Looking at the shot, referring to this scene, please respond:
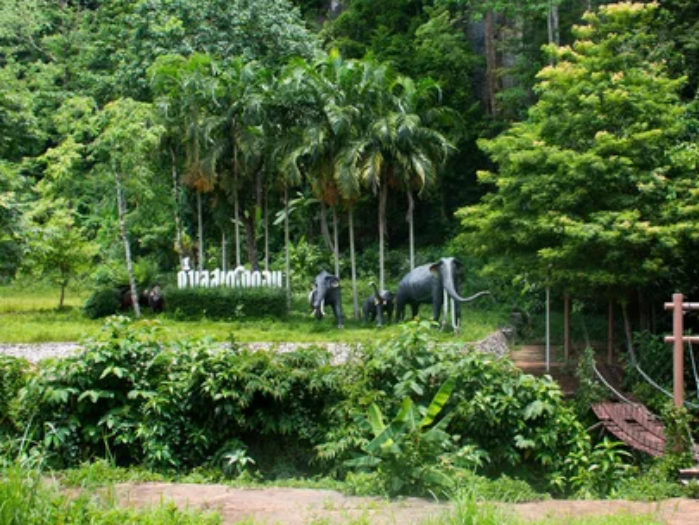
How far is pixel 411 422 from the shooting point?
9224mm

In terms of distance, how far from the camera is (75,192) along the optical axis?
35997mm

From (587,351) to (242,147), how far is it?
1353 cm

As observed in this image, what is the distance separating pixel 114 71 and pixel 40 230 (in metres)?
21.8

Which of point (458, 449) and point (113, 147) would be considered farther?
point (113, 147)

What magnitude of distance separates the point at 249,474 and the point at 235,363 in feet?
3.98

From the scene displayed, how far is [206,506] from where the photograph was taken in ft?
24.5

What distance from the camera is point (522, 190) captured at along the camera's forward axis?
16728 mm

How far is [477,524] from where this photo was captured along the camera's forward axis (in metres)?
6.86

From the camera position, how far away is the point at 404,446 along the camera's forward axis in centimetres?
899

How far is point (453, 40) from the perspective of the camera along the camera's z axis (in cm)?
3067

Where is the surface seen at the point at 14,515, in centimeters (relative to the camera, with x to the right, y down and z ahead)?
(-202, 153, 601)

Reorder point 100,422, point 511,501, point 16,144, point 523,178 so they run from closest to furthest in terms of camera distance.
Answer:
point 511,501 → point 100,422 → point 16,144 → point 523,178

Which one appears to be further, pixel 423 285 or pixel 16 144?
pixel 423 285

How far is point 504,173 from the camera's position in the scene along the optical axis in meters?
18.7

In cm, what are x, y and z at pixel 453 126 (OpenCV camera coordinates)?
(324, -425, 2991)

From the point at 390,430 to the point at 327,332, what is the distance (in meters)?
13.2

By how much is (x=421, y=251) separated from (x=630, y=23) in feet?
47.9

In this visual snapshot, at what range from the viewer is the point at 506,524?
22.7ft

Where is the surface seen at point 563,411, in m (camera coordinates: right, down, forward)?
(2.40, 1.67, 10.70)

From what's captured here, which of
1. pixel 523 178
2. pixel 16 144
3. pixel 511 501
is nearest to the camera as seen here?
pixel 511 501

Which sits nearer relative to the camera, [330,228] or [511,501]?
[511,501]

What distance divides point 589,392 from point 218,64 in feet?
55.2
